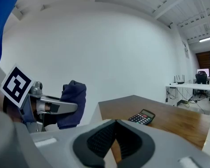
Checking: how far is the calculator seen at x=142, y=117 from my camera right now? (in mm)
~330mm
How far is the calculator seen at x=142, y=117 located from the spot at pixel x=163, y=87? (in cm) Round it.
~128cm
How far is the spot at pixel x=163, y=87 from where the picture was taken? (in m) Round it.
~1.11m
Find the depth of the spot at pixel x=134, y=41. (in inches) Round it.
~37in
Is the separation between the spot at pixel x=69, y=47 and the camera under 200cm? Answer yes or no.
Yes
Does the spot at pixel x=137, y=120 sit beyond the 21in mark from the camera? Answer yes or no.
No
